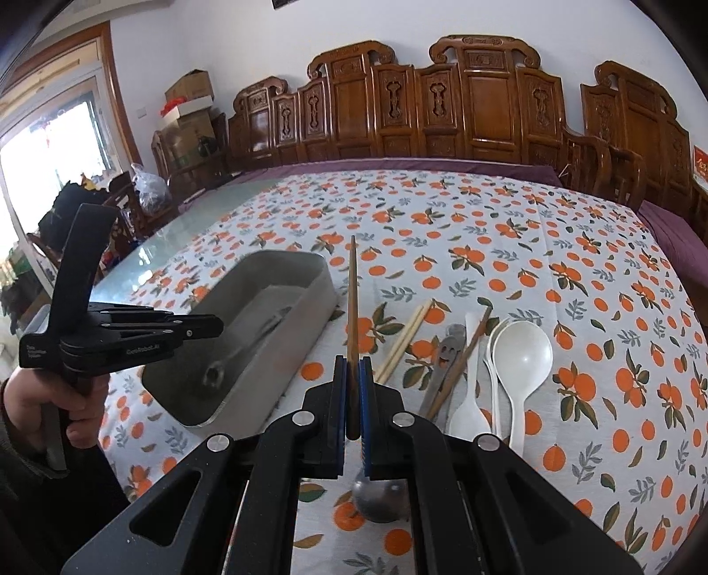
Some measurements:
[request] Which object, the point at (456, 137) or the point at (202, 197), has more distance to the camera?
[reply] point at (202, 197)
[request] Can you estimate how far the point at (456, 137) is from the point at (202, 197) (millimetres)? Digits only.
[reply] 1423
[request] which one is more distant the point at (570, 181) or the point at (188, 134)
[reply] point at (188, 134)
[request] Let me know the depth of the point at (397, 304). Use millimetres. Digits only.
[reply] 283
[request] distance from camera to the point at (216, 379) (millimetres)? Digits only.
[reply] 246
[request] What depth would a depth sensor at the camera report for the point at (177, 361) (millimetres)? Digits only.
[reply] 237
